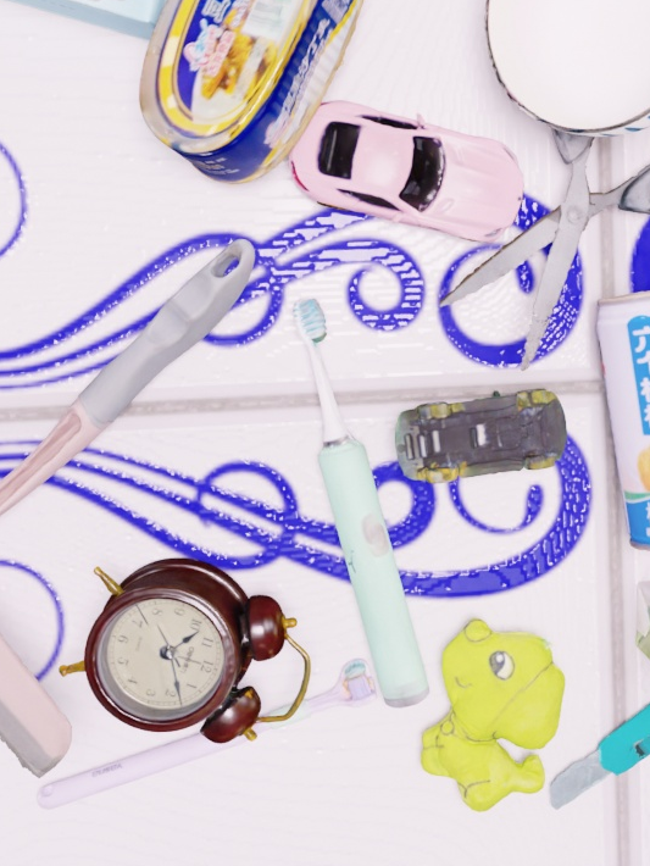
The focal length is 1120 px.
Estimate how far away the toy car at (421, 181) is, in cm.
57.4
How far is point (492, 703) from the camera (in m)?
0.598
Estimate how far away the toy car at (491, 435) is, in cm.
59.2
